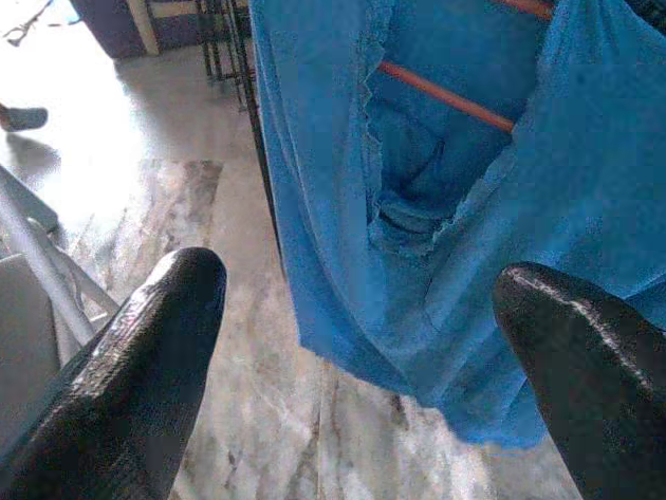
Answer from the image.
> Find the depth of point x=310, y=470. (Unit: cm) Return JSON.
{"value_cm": 74.1}
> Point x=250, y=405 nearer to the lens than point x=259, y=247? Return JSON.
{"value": true}
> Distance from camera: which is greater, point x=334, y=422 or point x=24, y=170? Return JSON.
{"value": "point x=24, y=170"}
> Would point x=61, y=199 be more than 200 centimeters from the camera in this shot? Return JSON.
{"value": false}
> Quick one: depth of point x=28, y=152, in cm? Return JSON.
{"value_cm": 118.4}
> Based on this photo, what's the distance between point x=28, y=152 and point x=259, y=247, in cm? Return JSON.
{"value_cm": 73.7}
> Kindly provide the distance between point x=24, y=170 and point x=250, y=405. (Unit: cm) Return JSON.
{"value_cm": 90.1}
